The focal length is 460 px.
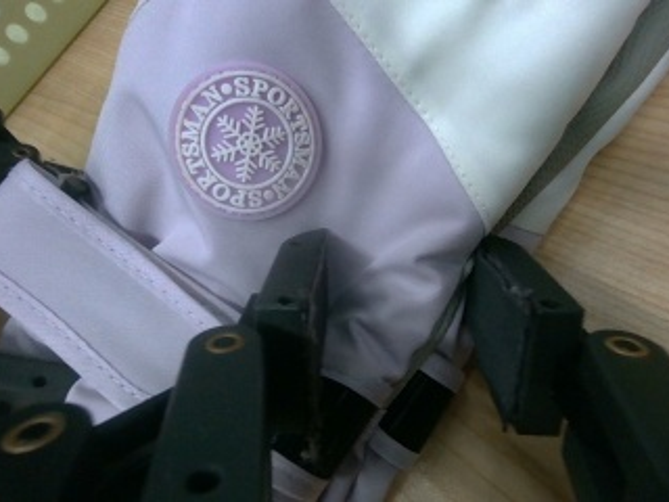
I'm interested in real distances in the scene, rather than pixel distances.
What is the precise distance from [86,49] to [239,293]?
231 millimetres

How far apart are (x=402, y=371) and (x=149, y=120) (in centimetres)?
7.4

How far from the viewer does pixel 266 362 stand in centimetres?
7.1

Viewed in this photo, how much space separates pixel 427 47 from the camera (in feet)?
0.29

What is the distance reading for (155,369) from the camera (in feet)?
0.29

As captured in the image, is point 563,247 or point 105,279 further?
point 563,247

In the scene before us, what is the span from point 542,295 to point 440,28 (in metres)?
0.06

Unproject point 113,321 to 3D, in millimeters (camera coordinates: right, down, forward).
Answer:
(-42, 13, 88)

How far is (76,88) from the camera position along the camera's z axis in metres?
0.24

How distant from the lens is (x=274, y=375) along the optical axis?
7.2cm

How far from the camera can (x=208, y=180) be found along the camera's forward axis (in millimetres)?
92

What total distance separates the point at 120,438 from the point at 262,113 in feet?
0.20

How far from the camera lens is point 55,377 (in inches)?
3.81

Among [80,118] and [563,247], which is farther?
[80,118]

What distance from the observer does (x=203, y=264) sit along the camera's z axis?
95 millimetres

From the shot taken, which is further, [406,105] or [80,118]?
[80,118]

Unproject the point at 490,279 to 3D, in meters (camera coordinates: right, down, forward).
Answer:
(0.028, 0.005, 0.082)
